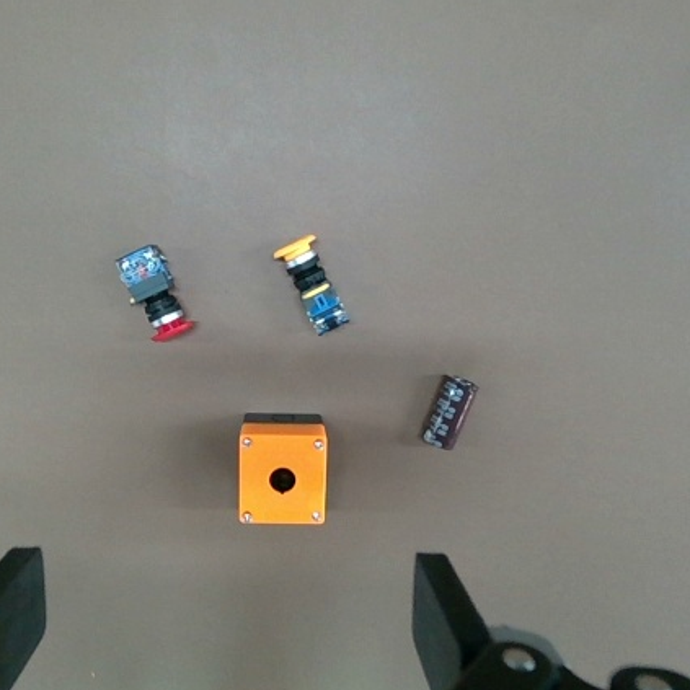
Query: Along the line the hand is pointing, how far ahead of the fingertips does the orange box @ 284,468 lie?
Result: It's 0.364 metres.
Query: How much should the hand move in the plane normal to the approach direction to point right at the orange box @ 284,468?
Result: Go 0.021 metres to the right and 0.094 metres down.
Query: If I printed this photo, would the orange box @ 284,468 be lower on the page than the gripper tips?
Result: No.
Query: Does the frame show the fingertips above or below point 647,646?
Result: In the frame, the fingertips are above point 647,646.
